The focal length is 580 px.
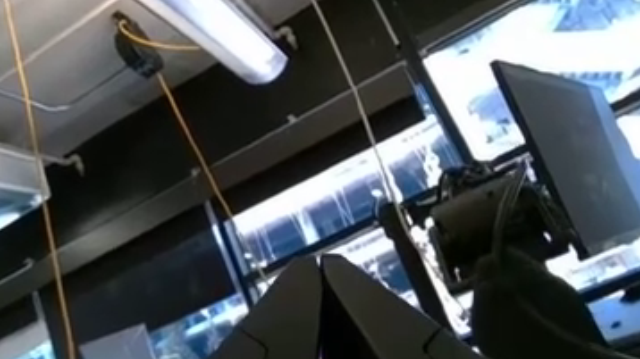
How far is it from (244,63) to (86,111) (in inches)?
46.72

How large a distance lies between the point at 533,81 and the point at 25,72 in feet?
7.753

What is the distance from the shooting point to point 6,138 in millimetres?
2988

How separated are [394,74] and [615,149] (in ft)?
5.640

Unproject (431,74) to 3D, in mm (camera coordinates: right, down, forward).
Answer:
(572, -550, 3120)

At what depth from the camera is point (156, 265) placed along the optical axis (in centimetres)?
327.8

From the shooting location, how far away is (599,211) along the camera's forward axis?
3.680ft

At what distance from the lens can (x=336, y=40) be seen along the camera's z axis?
3091 mm

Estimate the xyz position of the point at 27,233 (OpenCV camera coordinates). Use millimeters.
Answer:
(-1780, 327, 3332)

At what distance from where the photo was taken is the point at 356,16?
308.0 cm

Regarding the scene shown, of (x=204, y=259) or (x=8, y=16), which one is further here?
(x=204, y=259)

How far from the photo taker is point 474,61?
3.105m

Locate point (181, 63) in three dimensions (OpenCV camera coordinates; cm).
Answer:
(-75.1, -62.7, 306.6)

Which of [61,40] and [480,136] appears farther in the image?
[480,136]

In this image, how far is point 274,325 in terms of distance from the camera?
0.078 m

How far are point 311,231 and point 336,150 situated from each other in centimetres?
45.8

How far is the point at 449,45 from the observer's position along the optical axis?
3125 millimetres

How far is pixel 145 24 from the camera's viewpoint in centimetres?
271.8

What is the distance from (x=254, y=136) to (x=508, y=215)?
2.780 metres

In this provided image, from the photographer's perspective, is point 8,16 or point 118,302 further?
point 118,302

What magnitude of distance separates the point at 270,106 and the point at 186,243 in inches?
36.24
